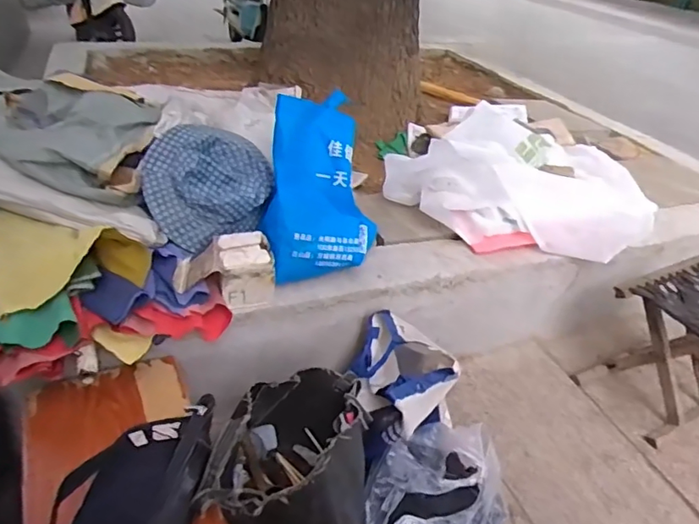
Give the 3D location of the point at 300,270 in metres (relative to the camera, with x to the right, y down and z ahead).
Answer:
(-0.101, 0.017, 1.120)

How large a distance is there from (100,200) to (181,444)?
773 millimetres

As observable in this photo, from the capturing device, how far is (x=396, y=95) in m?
2.016

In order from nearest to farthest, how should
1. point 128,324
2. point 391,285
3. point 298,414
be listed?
point 128,324
point 298,414
point 391,285

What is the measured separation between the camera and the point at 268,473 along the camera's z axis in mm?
1055

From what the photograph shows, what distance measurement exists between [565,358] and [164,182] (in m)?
1.066

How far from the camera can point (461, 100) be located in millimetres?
2730

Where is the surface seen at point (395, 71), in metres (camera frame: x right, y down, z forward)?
(0.167, -0.691, 1.958)

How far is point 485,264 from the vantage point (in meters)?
1.277

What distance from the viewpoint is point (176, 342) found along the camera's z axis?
3.570 ft

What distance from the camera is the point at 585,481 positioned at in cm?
109.5

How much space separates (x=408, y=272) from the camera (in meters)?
1.226

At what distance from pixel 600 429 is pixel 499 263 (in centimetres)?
43.0

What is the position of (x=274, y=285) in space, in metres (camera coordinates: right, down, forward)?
(-0.154, 0.048, 1.112)

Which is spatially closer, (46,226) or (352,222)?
(352,222)

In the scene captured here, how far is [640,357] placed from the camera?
1.309 meters

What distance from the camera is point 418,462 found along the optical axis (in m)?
1.002

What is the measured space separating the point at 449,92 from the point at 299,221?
1896 mm

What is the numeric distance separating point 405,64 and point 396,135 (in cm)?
25.5

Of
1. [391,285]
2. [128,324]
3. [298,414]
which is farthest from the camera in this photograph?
[391,285]

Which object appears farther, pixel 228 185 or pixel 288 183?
pixel 228 185

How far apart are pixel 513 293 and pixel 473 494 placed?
57.1 centimetres

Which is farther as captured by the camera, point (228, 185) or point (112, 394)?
point (228, 185)
